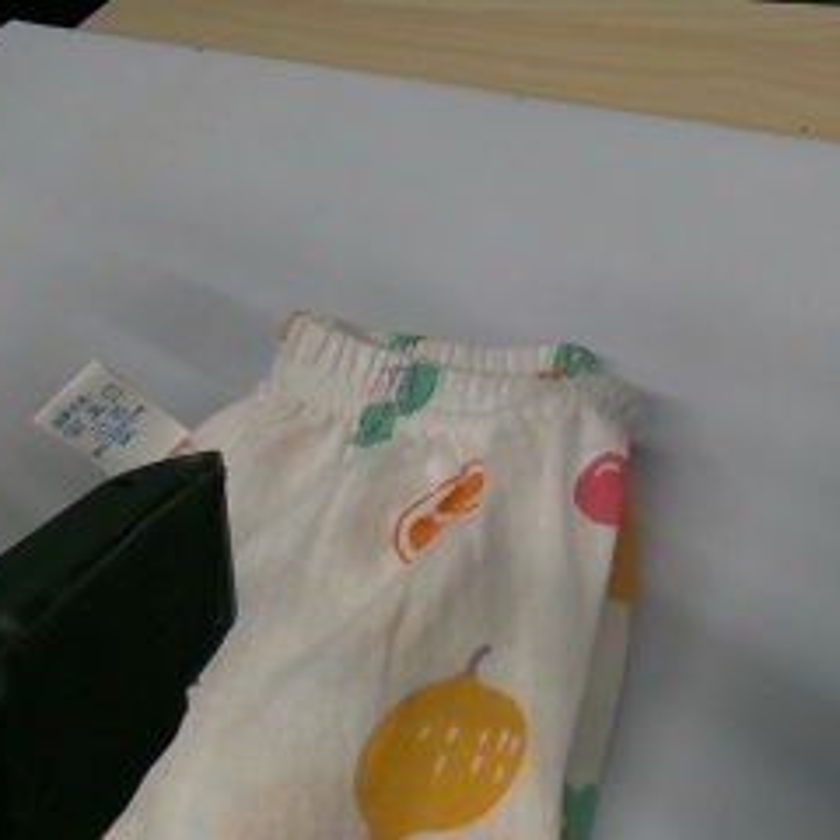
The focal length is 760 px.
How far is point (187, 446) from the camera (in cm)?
19.6
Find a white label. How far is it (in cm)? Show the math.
Position in the image: (106, 418)
Endpoints: (89, 459), (140, 393)
Apparent size = √((140 − 89)² + (459 − 393)²) = 83 px
Real size ≈ 2.0 cm
Depth = focal length × real size ÷ apparent size = 760 × 2.0 ÷ 83 = 18.3 cm
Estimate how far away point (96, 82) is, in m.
0.39
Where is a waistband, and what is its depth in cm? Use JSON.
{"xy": [449, 376], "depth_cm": 18.5}
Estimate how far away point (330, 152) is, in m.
0.29
